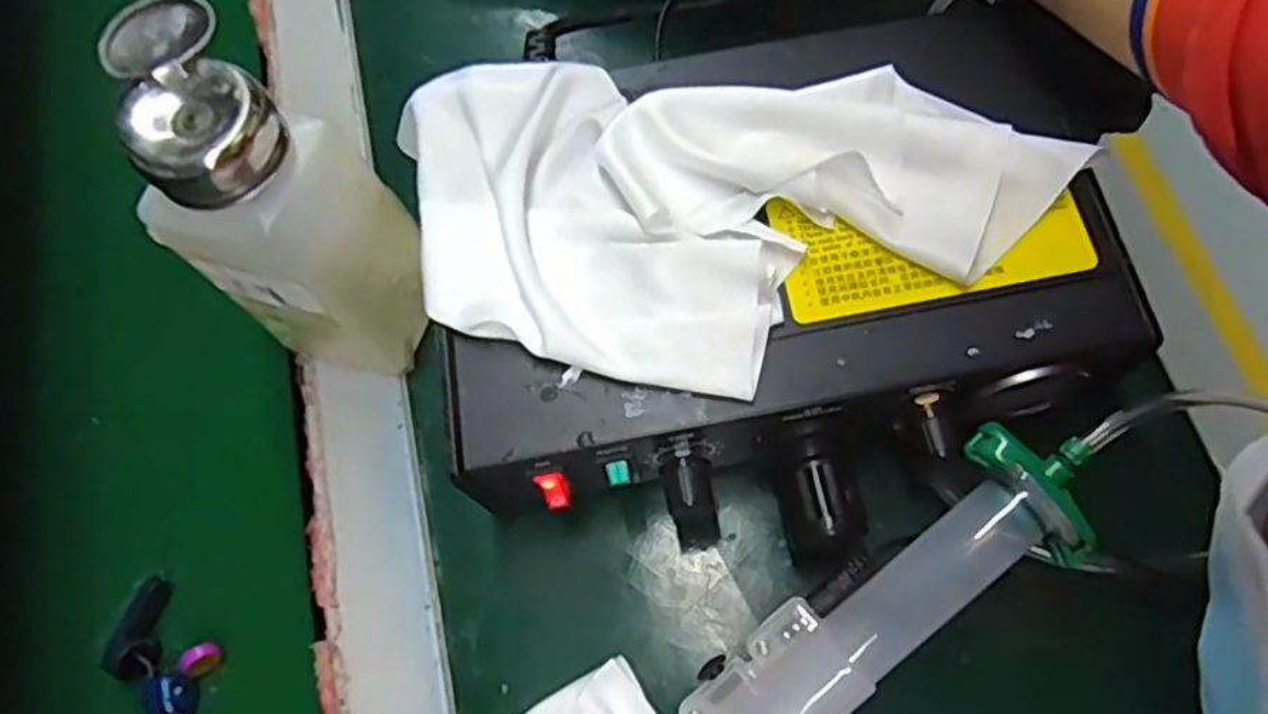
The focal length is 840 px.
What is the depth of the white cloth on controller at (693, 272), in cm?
28.9
